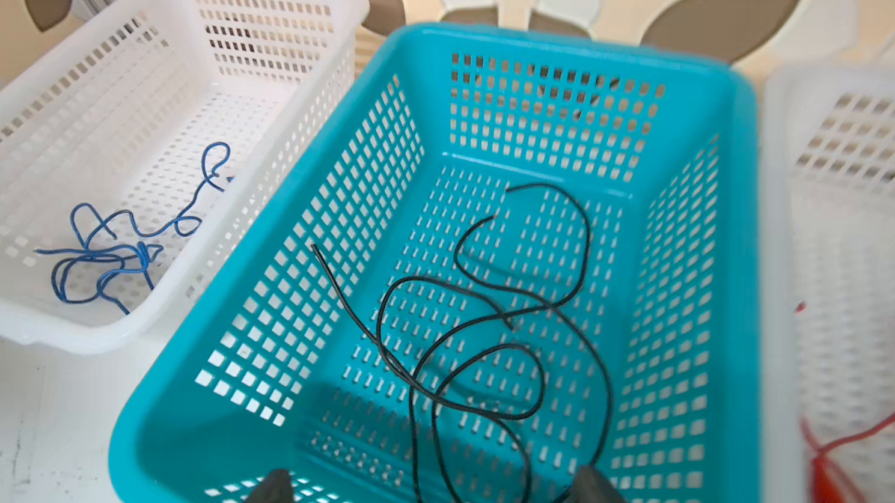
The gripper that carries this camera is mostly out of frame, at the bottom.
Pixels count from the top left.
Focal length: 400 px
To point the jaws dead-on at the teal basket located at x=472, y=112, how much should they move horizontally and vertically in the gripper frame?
right: 3.7 cm and up: 4.0 cm

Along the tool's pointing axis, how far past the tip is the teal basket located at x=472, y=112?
~31.6 cm

